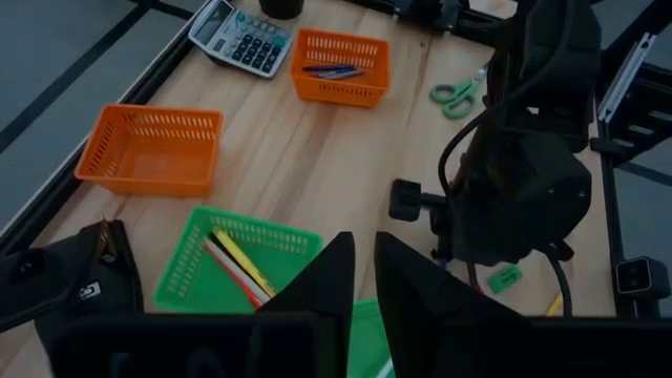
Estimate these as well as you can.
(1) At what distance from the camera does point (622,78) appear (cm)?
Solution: About 60.3 cm.
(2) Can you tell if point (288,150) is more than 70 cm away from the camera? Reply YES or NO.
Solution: NO.
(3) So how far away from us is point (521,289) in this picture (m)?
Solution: About 0.448 m.
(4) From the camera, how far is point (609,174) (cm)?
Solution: About 56.1 cm.
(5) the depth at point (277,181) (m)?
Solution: About 0.478 m.
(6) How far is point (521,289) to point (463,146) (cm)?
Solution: About 23.0 cm.
